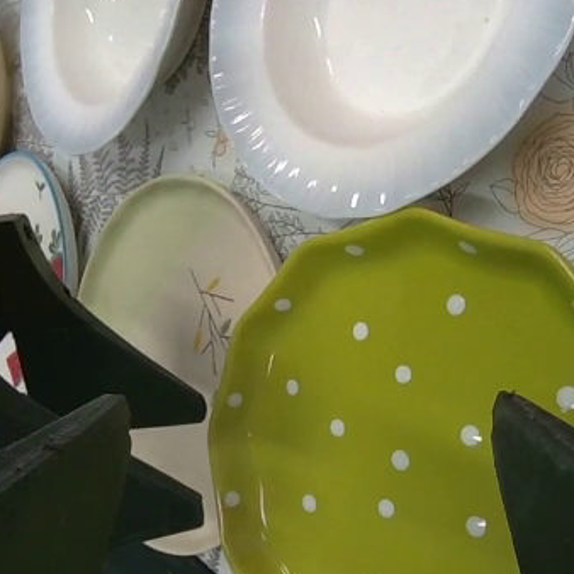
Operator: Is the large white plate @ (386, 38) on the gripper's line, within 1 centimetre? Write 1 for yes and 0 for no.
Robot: 0
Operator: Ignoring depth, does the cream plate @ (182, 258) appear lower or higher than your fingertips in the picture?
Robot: In the picture, the cream plate @ (182, 258) appears higher than the fingertips.
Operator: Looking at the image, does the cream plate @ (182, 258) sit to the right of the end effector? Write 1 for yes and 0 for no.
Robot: 0
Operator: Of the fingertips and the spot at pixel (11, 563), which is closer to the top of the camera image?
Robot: The fingertips are nearer the top of the camera image than the spot at pixel (11, 563).
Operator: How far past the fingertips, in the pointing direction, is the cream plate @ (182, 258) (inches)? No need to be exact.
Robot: Roughly 7 inches ahead of the tips.
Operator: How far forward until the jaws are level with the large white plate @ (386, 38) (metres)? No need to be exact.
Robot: 0.18 metres.
